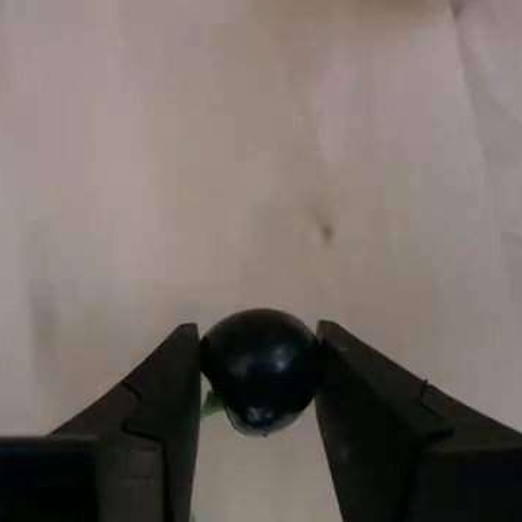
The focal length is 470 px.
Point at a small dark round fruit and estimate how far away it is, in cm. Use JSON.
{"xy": [260, 347], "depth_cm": 8.9}
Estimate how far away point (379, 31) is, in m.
0.14
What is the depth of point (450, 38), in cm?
14.0
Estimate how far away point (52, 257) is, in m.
0.14
